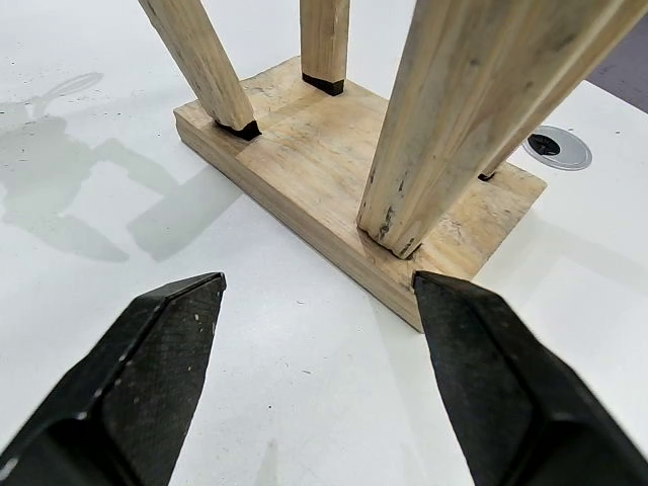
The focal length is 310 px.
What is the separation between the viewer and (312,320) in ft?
0.580

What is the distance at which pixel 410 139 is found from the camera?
0.108 meters

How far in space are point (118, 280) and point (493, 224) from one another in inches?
8.99

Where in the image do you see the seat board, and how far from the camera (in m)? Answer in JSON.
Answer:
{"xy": [335, 191], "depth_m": 0.196}

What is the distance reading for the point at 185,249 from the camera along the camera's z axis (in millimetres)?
199

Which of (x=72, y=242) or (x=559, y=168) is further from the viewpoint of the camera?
(x=559, y=168)

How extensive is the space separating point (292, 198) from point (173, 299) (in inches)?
5.09

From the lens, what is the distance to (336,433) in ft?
0.484

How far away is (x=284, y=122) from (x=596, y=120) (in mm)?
303

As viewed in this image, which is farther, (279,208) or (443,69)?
(279,208)

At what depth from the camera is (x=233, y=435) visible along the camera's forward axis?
145 millimetres

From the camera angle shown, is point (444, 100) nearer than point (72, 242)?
Yes

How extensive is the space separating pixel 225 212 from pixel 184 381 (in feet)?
0.521

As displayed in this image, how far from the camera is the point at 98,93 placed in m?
0.285

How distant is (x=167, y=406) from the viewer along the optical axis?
2.64 inches

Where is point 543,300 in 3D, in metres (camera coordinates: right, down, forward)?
(0.138, 0.024, 0.191)

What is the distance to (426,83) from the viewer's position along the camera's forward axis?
90 millimetres

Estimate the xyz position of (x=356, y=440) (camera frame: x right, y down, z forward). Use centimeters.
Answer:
(1.7, 8.5, 14.6)
